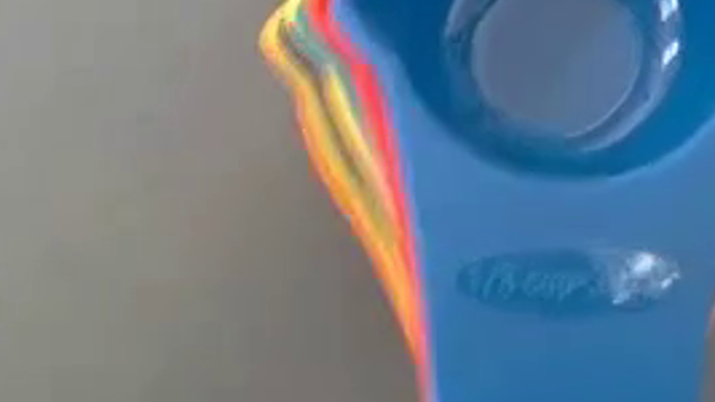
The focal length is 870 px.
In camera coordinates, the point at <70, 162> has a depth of 194 millimeters.
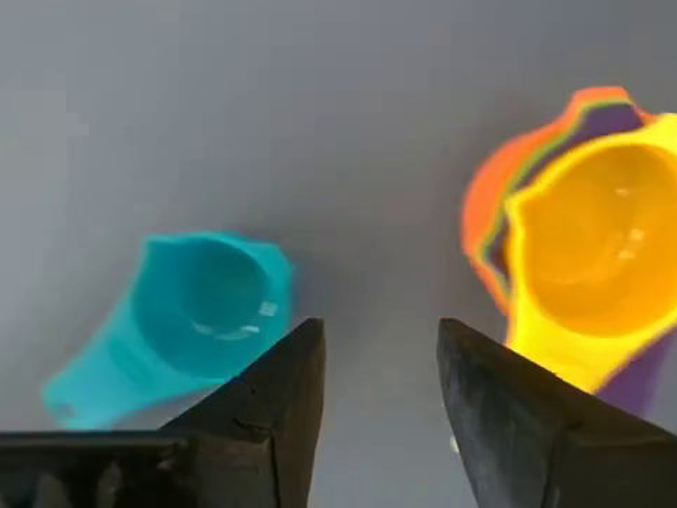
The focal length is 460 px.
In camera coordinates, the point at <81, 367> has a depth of 213 millimeters.
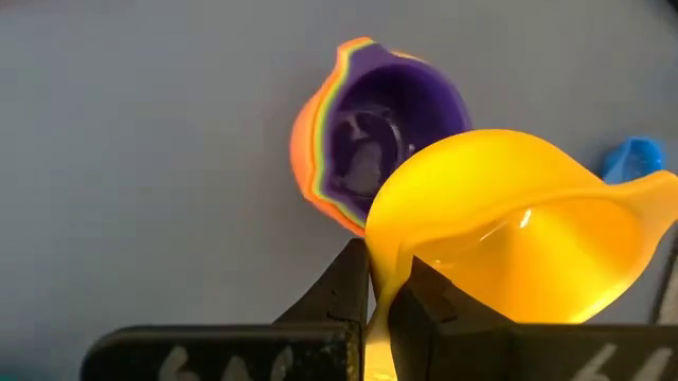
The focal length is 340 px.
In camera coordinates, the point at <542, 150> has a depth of 92 millimeters.
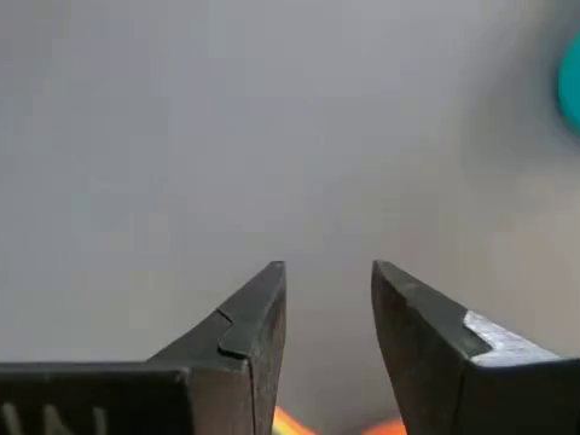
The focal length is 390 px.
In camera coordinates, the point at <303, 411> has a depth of 185 millimeters.
